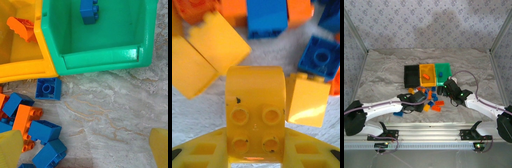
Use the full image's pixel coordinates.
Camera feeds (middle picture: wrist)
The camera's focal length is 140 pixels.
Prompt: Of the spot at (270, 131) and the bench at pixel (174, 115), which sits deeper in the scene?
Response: bench at pixel (174, 115)

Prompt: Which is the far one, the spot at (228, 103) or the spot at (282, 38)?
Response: spot at (282, 38)

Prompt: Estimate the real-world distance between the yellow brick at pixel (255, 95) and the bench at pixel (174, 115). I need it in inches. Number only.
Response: 4.2

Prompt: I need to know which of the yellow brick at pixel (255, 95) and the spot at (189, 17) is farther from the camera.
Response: spot at (189, 17)

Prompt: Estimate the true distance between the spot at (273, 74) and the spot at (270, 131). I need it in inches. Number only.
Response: 1.2

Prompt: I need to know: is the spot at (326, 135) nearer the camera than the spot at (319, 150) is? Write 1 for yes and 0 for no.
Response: 0

